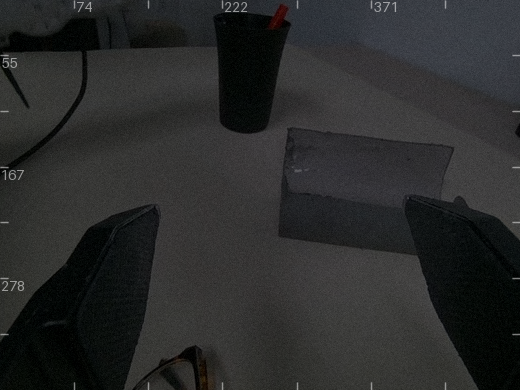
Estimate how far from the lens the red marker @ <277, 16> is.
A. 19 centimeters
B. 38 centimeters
B.
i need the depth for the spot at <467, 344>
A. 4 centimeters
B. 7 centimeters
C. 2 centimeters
B.
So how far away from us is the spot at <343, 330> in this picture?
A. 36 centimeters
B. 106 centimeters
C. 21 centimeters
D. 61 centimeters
C.
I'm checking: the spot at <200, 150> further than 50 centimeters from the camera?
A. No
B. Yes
A.
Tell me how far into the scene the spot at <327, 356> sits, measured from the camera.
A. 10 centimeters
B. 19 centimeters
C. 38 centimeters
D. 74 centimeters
B.
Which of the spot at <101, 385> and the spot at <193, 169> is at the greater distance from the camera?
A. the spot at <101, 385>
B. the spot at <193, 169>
B.
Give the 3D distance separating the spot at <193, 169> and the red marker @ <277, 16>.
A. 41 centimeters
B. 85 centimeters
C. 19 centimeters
C.
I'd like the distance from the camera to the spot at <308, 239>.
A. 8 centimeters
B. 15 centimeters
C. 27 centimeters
C.
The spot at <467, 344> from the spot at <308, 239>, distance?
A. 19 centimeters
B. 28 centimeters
A.
